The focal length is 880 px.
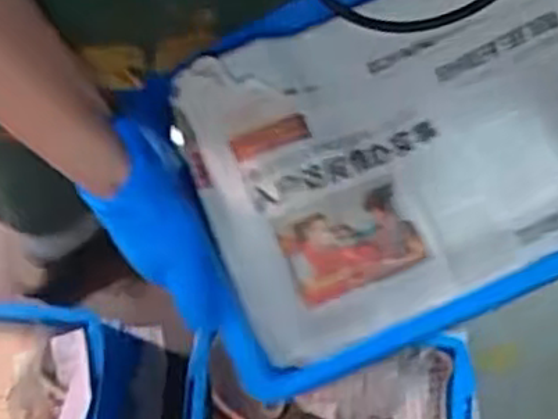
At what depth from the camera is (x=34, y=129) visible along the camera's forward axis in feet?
1.579

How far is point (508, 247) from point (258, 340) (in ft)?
0.605

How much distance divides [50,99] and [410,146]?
0.263m

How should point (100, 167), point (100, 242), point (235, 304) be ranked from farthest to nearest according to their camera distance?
point (100, 242), point (235, 304), point (100, 167)

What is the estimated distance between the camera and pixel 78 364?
3.369ft

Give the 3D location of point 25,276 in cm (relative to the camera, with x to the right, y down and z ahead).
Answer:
(-37.0, 10.0, 132.1)

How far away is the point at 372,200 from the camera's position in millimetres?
624

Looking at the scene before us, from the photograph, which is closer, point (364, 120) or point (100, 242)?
point (364, 120)

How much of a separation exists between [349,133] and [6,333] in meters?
0.638

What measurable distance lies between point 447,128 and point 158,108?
0.670 ft

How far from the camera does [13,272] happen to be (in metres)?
1.327

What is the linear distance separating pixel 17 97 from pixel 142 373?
31.06 inches

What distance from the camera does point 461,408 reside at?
1058mm

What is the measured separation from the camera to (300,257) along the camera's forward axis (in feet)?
2.029

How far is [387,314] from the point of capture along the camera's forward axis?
60.7 centimetres

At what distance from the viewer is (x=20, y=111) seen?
18.63 inches

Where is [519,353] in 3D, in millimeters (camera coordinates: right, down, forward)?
(368, 219, 1301)

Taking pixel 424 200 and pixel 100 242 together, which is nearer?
pixel 424 200

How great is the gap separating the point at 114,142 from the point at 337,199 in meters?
0.180

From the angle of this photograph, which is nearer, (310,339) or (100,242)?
(310,339)

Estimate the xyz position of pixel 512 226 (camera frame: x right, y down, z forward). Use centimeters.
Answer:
(16.4, 1.2, 60.1)

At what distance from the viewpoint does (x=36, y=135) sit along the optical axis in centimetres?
48.4

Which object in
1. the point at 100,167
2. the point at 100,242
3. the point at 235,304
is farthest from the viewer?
the point at 100,242
